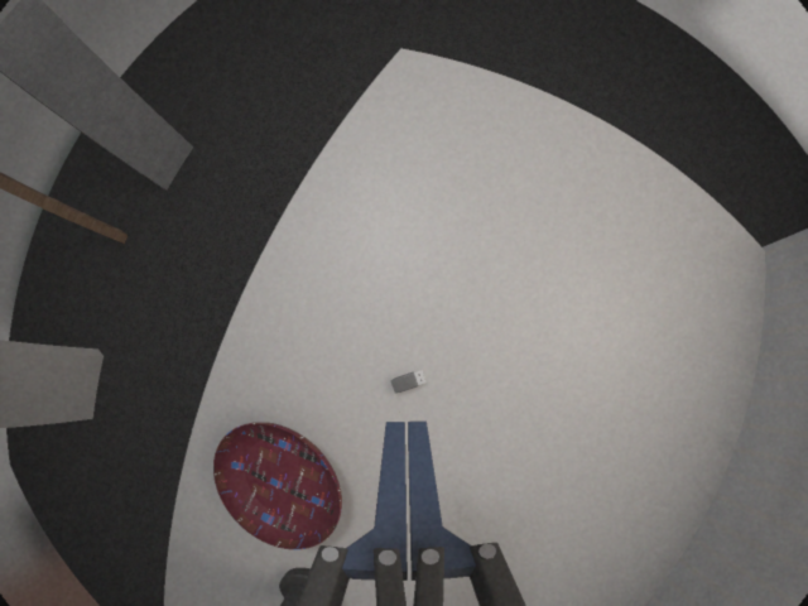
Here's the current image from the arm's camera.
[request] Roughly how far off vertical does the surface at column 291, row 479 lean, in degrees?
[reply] 90
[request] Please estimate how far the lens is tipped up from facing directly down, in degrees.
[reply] 9
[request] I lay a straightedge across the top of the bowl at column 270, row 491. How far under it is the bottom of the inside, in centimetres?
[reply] 4
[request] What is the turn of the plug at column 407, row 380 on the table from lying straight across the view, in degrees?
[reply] 19
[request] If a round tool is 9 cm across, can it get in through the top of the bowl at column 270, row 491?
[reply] yes
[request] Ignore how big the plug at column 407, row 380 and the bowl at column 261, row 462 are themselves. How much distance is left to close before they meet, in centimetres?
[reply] 10
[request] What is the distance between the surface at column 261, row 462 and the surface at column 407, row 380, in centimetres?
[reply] 21
